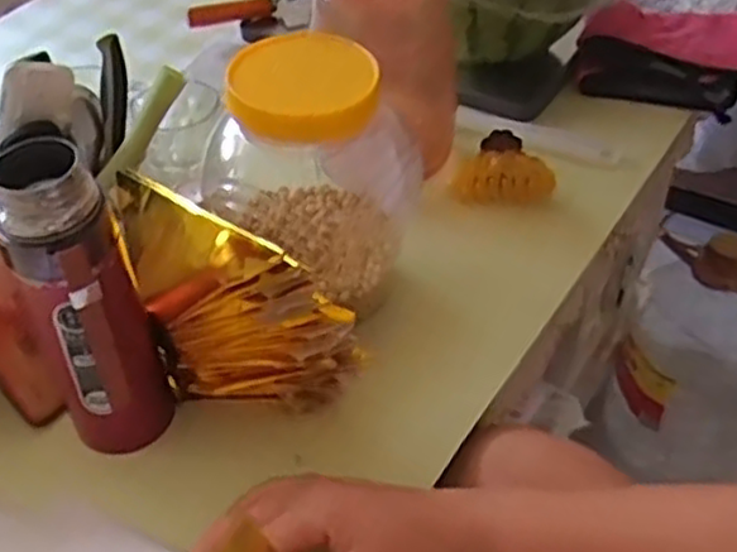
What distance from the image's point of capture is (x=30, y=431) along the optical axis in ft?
1.869

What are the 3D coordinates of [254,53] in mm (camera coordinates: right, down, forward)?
(-73, -143, 533)

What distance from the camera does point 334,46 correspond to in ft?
1.756

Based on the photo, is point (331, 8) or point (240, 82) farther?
point (331, 8)

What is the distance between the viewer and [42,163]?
432 mm

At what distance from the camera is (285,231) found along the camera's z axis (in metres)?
0.618

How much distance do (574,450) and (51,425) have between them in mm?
354

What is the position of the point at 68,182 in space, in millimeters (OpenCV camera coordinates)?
(-156, -49, 428)

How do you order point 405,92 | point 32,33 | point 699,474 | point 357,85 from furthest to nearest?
point 699,474, point 32,33, point 405,92, point 357,85

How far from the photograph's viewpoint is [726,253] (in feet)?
2.988

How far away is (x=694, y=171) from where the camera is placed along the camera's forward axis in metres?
1.320

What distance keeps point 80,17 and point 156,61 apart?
129 mm

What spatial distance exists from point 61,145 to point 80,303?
0.281 ft

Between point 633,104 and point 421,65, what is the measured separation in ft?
0.816

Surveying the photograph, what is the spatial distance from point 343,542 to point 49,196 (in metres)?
0.235

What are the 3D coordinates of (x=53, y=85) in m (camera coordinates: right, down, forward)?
(-0.222, -0.135, 0.576)

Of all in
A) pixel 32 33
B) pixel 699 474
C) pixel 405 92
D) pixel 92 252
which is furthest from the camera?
pixel 699 474

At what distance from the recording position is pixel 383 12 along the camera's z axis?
2.060 ft

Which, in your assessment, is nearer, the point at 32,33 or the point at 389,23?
the point at 389,23

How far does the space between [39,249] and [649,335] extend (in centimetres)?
89.5

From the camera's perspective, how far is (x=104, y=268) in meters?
0.458

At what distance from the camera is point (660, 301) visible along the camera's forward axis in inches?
42.83

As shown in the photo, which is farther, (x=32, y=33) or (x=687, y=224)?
(x=687, y=224)
